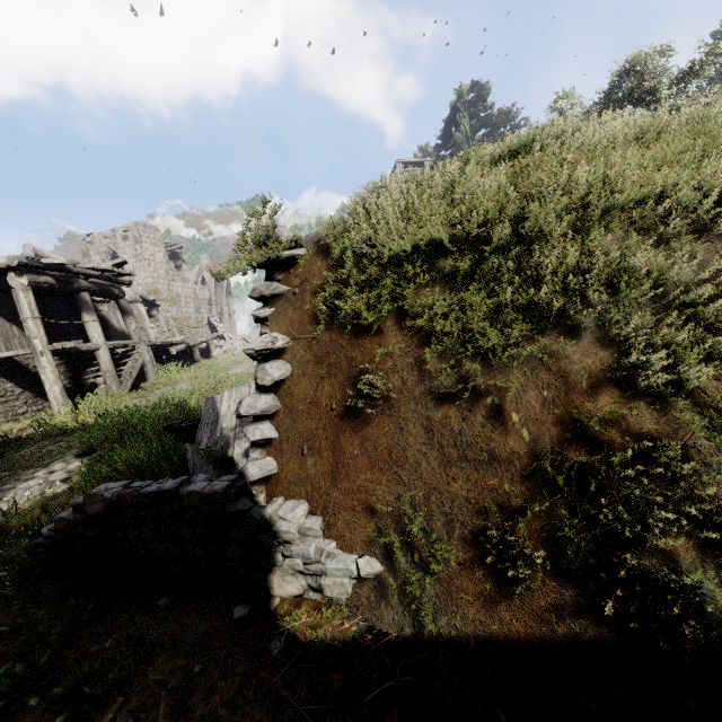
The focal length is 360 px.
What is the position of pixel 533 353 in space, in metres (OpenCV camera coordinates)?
(1.14, -0.05, 2.39)

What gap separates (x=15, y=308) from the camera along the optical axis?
12.3 metres

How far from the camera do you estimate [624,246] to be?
233 centimetres

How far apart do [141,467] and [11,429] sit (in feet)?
30.9

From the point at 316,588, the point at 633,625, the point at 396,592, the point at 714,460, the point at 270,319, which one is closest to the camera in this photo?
the point at 633,625

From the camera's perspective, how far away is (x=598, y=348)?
7.33 ft

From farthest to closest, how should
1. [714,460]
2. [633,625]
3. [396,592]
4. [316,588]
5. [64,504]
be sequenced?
1. [64,504]
2. [316,588]
3. [396,592]
4. [714,460]
5. [633,625]

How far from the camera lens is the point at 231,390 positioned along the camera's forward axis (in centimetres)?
686

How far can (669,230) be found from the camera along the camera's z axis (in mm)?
2289

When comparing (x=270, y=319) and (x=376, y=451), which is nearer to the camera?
(x=376, y=451)

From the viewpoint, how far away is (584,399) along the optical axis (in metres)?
2.19

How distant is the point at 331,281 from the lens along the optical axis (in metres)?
3.18

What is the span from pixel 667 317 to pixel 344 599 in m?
2.89

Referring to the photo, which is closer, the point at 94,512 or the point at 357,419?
the point at 357,419

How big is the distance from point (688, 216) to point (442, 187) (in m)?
1.69

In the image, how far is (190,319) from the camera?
29484 mm

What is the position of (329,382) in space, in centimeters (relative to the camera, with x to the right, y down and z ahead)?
(-26, 19, 305)

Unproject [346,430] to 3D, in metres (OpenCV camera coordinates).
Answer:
(-0.12, 0.57, 2.97)

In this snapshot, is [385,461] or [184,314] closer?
[385,461]

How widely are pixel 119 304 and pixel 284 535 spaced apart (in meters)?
15.6

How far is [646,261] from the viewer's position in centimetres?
232

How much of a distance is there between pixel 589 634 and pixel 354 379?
6.76 feet

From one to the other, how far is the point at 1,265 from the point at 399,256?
12.9 metres
